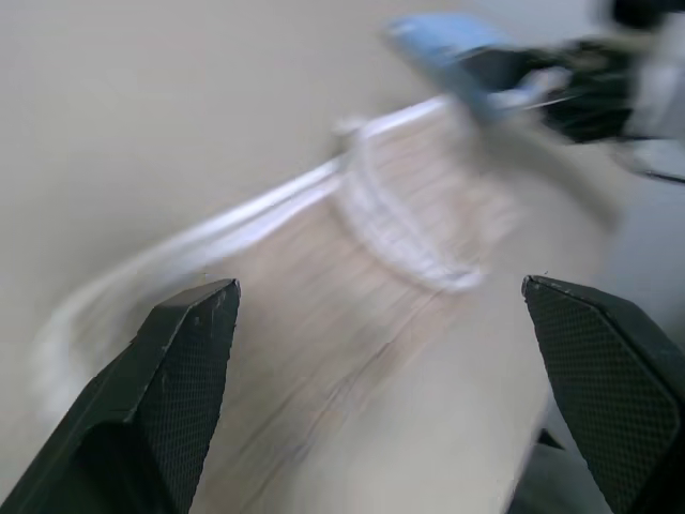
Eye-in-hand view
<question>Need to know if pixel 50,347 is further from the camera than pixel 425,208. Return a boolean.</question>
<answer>false</answer>
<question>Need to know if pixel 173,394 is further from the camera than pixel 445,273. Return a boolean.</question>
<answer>false</answer>
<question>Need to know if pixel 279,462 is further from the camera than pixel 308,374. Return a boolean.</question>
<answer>false</answer>
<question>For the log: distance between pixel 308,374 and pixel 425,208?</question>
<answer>approx. 14.7 centimetres</answer>
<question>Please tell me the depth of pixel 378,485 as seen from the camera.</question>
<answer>approx. 16.9 centimetres</answer>
